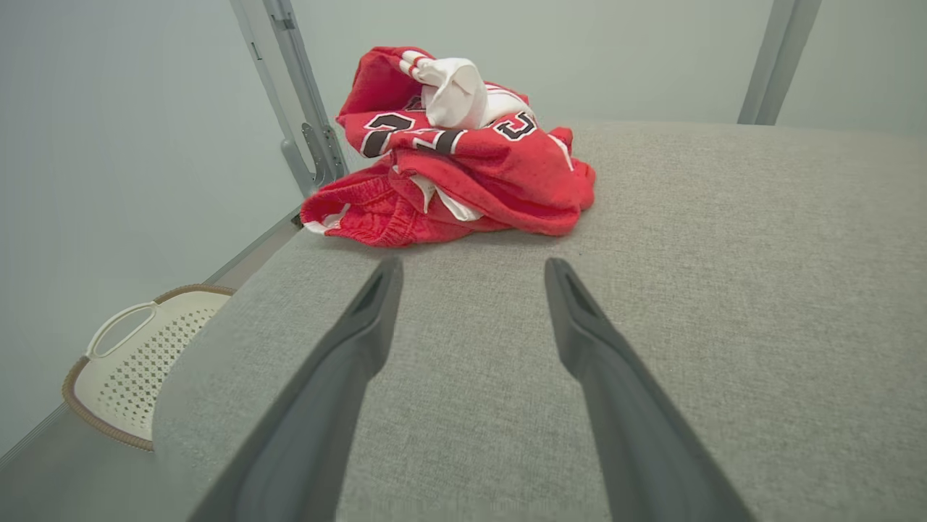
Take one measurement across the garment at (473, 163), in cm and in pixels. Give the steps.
True size ≈ 19.7 cm
Endpoints: (345, 136), (593, 189)
Apparent size = sqrt((593 - 345)^2 + (189 - 136)^2) = 254 px
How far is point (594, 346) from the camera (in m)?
0.077
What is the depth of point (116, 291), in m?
0.606
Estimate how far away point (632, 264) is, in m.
0.233
